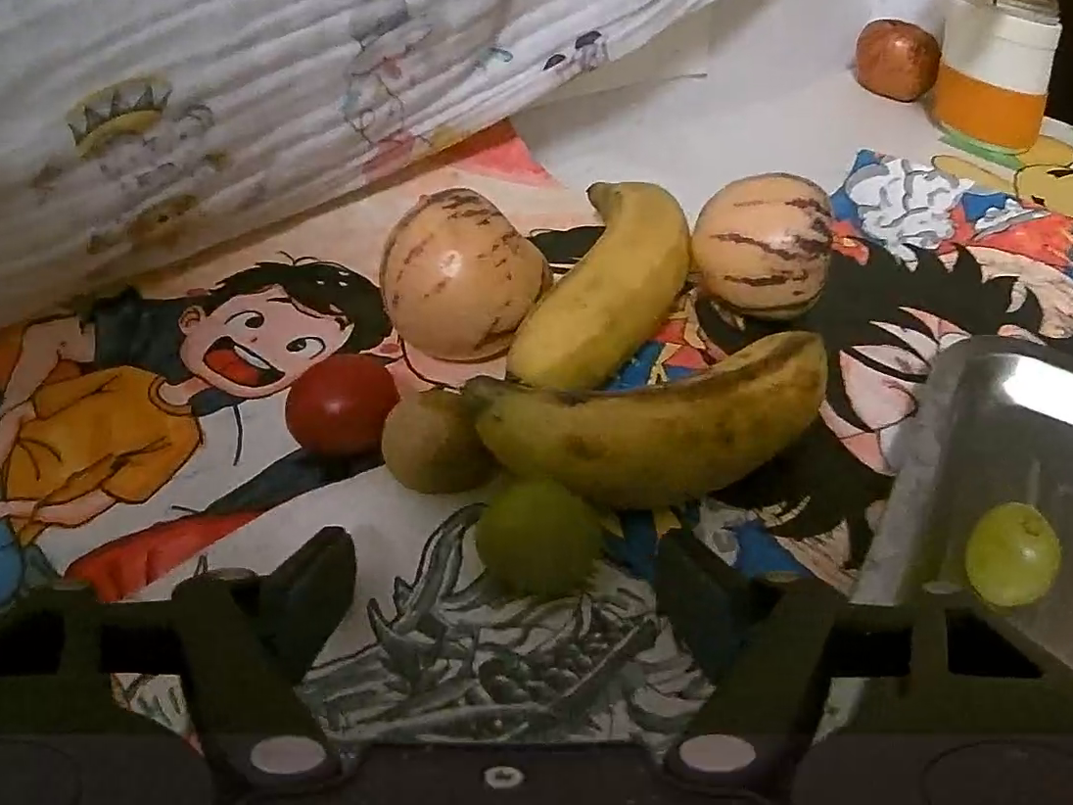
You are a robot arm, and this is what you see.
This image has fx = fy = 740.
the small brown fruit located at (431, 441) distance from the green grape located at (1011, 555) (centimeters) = 14.5
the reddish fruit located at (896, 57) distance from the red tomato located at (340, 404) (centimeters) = 45.5
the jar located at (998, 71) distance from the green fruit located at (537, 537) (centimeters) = 41.6
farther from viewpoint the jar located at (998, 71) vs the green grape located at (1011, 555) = jar
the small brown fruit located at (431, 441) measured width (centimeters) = 2.5
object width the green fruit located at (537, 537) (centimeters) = 2.9
